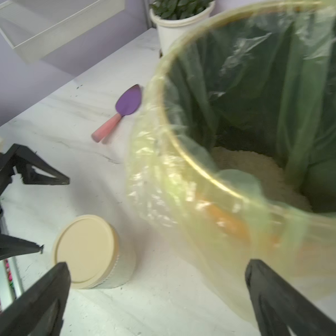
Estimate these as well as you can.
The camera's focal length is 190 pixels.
Robot, how far forward along the gripper's axis is the jar at (92,250) from your fingertips, in cm?
10.1cm
Looking at this frame, should the TCP go left to align with the jar at (92,250)?
Yes
